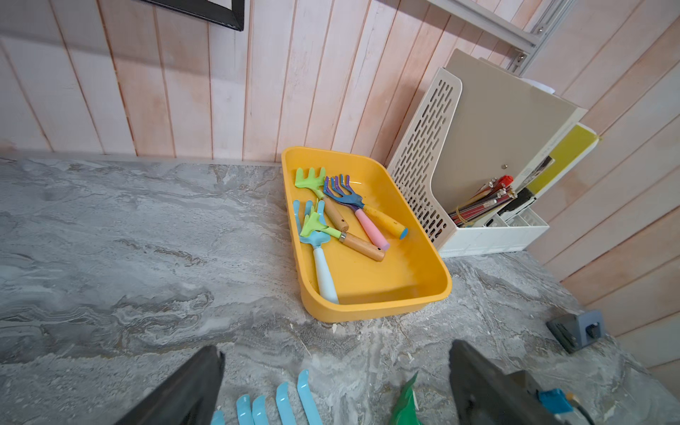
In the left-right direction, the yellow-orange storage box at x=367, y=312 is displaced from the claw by 1.7in to the right.
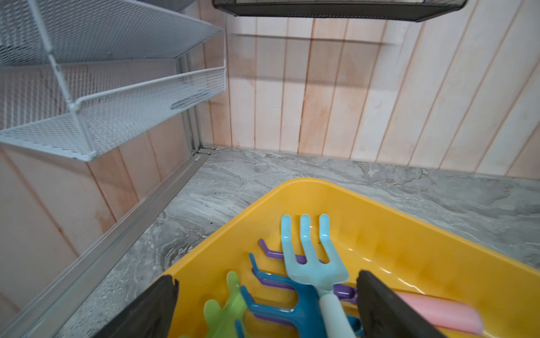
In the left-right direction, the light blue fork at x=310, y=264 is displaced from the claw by 2.0in to the right.
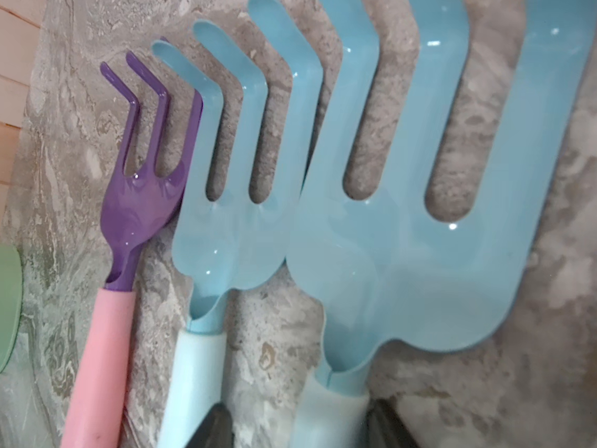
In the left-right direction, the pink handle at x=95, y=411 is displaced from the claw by 3.8in to the left.
